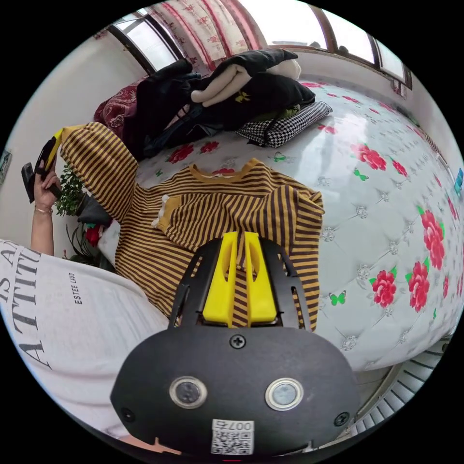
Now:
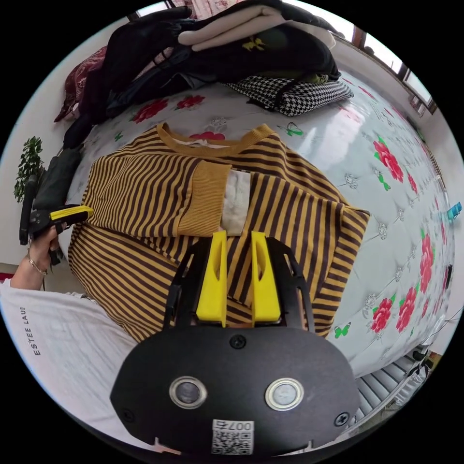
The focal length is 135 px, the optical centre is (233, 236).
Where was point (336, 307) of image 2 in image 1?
[314, 264]
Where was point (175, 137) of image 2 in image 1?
[202, 173]
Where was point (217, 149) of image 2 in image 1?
[228, 178]
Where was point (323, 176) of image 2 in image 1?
[296, 182]
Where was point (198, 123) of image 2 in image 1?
[216, 163]
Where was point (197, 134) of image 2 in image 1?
[216, 170]
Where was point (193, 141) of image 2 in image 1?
[214, 175]
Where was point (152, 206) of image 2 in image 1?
[190, 213]
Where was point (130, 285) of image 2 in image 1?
[170, 265]
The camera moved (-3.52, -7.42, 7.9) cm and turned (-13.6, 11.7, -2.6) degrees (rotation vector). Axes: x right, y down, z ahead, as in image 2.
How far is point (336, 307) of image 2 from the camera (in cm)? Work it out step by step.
In image 1: (314, 264)
Lens distortion: too large to triangulate
Estimated depth ≈ 10.6 cm
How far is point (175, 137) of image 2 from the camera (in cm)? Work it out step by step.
In image 1: (202, 173)
Lens distortion: too large to triangulate
Estimated depth ≈ 18.4 cm
